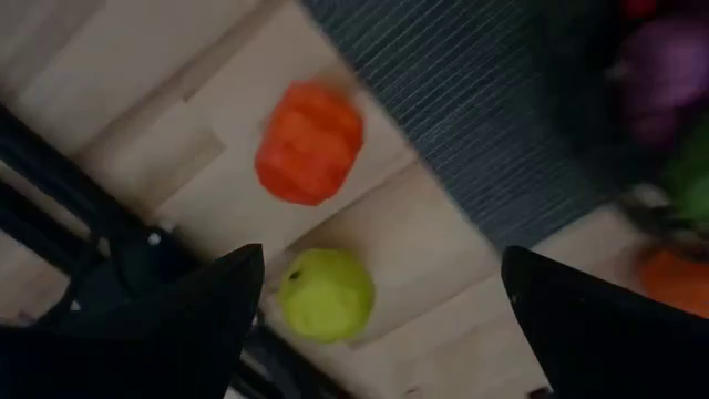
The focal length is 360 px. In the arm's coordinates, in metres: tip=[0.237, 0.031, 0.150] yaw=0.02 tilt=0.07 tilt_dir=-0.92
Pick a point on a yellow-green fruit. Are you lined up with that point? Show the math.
Yellow-green fruit: pixel (327, 293)
Where the gripper would land: (363, 139)
Gap right in the picture ≈ -0.027 m
Gap up in the picture ≈ -0.098 m
Picture right, in the arm's axes = (cos(yaw), sin(yaw)) = (cos(0.02), sin(0.02)) = (1.000, 0.020)
Picture up, in the arm's axes = (-sin(yaw), cos(yaw)) = (-0.020, 1.000)
Move = gap right * picture right + gap up * picture up = -0.027 * (1.000, 0.020) + (-0.098) * (-0.020, 1.000) = (-0.025, -0.099) m
Goal = tip + move = (0.237, 0.031) + (-0.025, -0.099) = (0.212, -0.068) m
Distance to move = sqrt((-0.025)^2 + (-0.099)^2) = 0.102 m
Lined up (within 0.02 m)? 0.102 >= 0.02, so no
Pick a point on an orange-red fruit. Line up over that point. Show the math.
Orange-red fruit: pixel (311, 145)
Where the gripper would land: (363, 139)
Gap right in the picture ≈ -0.031 m
Gap up in the picture ≈ 0.014 m
Picture right, in the arm's axes = (cos(yaw), sin(yaw)) = (cos(0.02), sin(0.02)) = (1.000, 0.020)
Picture up, in the arm's axes = (-sin(yaw), cos(yaw)) = (-0.020, 1.000)
Move = gap right * picture right + gap up * picture up = -0.031 * (1.000, 0.020) + 0.014 * (-0.020, 1.000) = (-0.031, 0.013) m
Goal = tip + move = (0.237, 0.031) + (-0.031, 0.013) = (0.206, 0.044) m
Distance to move = sqrt((-0.031)^2 + 0.013^2) = 0.034 m
Lined up before moving (within 0.02 m)? 0.034 >= 0.02, so no
